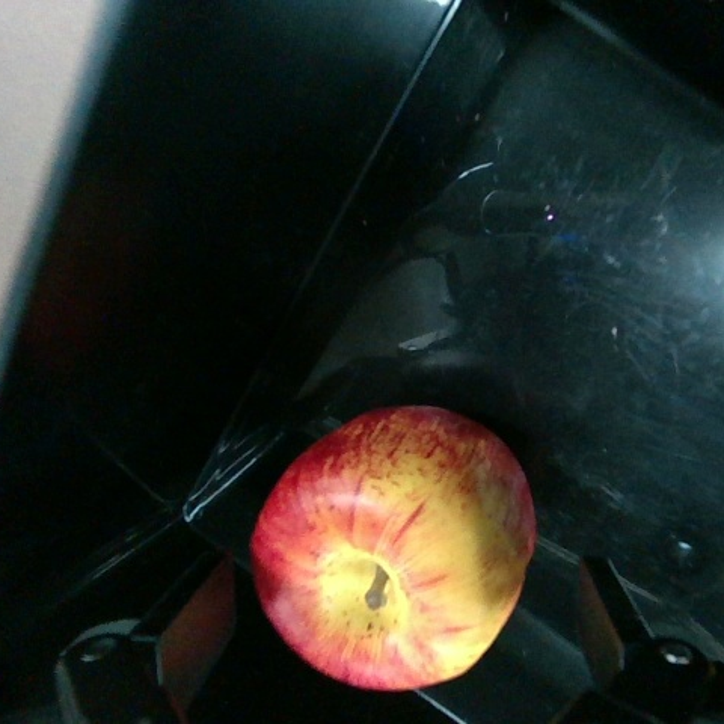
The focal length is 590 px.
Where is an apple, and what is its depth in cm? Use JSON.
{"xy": [394, 548], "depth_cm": 13.2}
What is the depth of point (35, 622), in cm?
16.8
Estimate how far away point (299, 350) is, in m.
0.202
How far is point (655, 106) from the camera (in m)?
0.159
